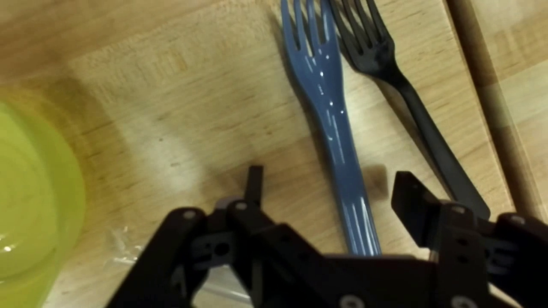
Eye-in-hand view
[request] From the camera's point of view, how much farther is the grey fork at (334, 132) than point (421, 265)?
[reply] 6.5 cm
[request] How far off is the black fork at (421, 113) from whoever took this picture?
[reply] 16.7 cm
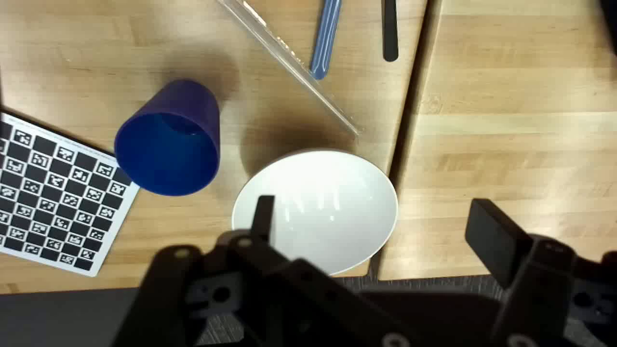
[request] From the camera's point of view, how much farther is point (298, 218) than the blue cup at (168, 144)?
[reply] 8.7 cm
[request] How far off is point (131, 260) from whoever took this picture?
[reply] 47.7 cm
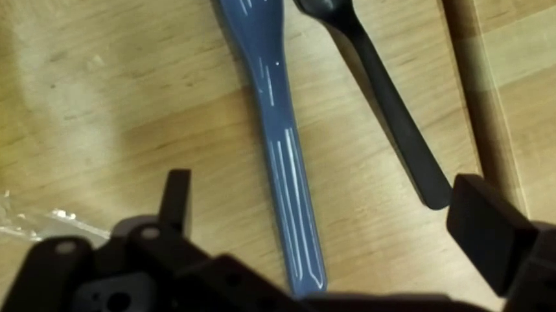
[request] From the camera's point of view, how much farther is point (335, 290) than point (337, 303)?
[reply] 13.7 cm
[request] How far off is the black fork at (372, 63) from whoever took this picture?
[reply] 20.7 cm
